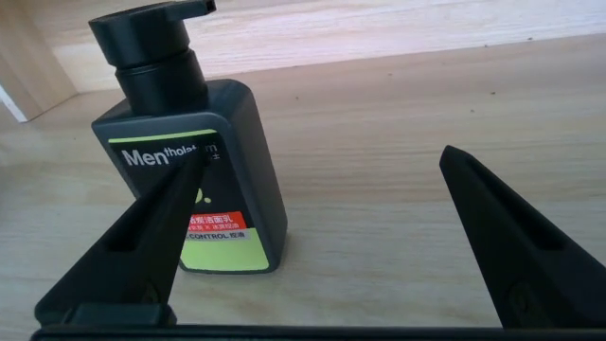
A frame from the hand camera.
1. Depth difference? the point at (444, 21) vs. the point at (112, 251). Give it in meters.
0.309 m.
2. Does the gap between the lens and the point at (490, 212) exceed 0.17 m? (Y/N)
N.
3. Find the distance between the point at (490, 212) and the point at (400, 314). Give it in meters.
0.071 m.
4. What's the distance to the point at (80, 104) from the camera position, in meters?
0.477 m.
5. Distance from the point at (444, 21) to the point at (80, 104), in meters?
0.538 m.
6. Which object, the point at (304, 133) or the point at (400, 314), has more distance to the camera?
The point at (304, 133).
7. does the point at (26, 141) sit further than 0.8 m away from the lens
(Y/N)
N.
